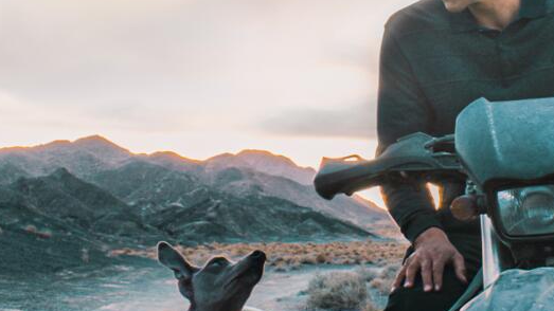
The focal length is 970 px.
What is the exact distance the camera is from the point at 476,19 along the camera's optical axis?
10.4 feet

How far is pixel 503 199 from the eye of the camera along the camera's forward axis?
219 cm

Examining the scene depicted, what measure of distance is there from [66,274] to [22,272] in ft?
5.48

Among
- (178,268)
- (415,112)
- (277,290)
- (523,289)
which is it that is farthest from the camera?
(277,290)

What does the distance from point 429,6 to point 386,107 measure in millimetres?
377

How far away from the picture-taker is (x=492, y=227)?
2.29 metres

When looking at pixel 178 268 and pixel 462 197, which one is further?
pixel 178 268

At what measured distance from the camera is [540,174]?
6.95ft

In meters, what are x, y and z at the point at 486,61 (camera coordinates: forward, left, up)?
(3.13, -0.69, 0.31)

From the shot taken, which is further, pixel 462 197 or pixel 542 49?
pixel 542 49

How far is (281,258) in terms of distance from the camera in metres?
48.8

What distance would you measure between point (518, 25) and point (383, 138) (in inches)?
23.5

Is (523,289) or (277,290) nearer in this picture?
(523,289)

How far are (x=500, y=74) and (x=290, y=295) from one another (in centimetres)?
2042

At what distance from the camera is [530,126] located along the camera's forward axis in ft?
7.14

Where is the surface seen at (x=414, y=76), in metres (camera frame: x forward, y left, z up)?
(3.29, -0.47, 0.27)

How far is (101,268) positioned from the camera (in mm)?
36239

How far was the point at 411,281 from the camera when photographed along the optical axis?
9.59 ft

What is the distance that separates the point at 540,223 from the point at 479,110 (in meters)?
0.33

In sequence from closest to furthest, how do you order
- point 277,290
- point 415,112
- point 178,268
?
point 178,268
point 415,112
point 277,290

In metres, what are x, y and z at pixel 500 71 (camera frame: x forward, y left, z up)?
(3.11, -0.73, 0.28)

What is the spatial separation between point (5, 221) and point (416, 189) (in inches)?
1974

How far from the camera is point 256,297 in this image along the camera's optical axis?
22.8m
